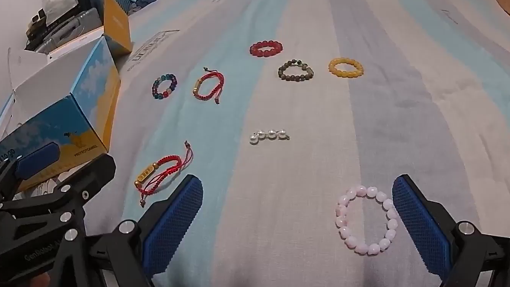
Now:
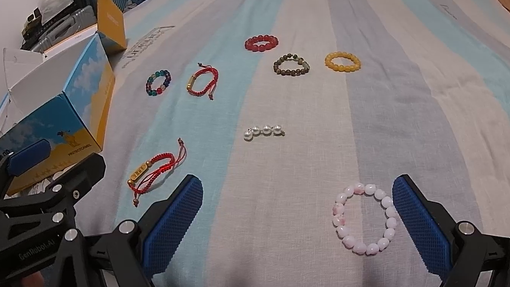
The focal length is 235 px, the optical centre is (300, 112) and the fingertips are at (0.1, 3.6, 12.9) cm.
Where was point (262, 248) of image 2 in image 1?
[266, 248]
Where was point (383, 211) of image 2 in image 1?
[384, 212]
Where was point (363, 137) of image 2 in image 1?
[364, 141]
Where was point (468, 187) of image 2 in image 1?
[466, 189]
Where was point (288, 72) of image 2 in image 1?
[292, 77]
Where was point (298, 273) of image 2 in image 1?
[300, 272]
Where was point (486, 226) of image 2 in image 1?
[484, 227]
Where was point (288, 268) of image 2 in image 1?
[291, 267]
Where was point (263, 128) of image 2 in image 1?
[269, 132]
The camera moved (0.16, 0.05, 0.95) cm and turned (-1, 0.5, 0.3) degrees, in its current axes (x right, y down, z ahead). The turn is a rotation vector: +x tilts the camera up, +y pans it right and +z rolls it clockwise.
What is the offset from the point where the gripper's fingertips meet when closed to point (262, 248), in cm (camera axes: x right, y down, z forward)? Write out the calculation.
Same point in image 1: (266, 248)
Lens distortion: too large to triangulate
Depth ≈ 18.9 cm
Right of the camera ≈ -3.5 cm
Down from the camera ≈ 12.5 cm
From the fingertips = (right, down, depth) - fingertips = (-3.5, 12.5, 18.9) - (0.1, 3.6, 12.9) = (-3.6, 8.9, 6.0) cm
Would the fingertips close on that exact spot? no
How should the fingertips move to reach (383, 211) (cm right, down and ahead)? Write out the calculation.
Same point in image 1: (384, 212)
Lens distortion: too large to triangulate
Depth ≈ 21.3 cm
Right of the camera ≈ 8.4 cm
Down from the camera ≈ 10.0 cm
From the fingertips = (right, down, depth) - fingertips = (8.4, 10.0, 21.3) - (0.1, 3.6, 12.9) = (8.3, 6.4, 8.4) cm
Would the fingertips close on that exact spot? no
